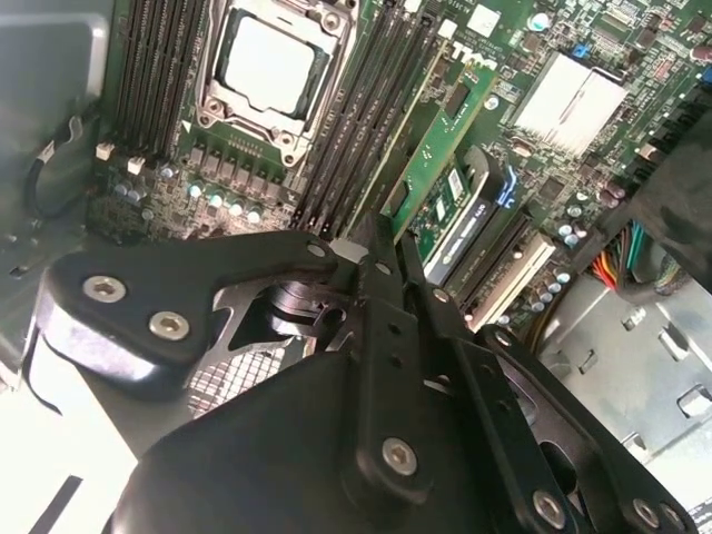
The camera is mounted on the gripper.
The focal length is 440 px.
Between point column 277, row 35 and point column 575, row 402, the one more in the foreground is point column 575, row 402.
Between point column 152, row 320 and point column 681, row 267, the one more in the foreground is point column 152, row 320.
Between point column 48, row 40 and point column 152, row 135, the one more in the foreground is point column 48, row 40.
